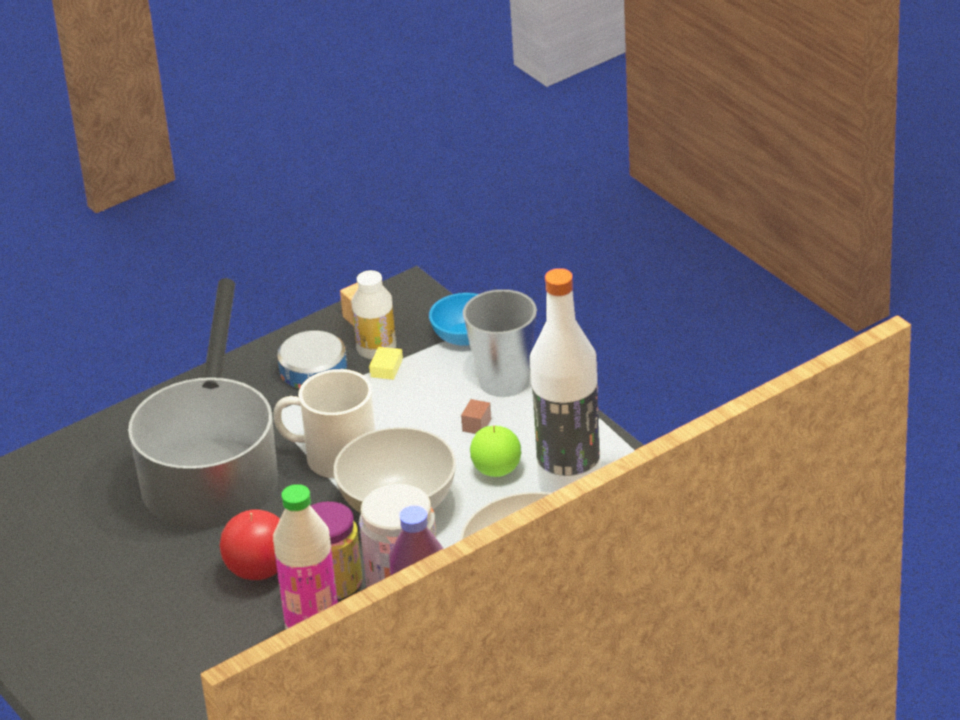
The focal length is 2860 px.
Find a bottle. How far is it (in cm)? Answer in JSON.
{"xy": [564, 392], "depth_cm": 327.7}
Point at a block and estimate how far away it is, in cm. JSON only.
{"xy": [386, 363], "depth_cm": 358.1}
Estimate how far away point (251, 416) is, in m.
3.462
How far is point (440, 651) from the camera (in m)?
2.710
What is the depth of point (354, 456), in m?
3.402
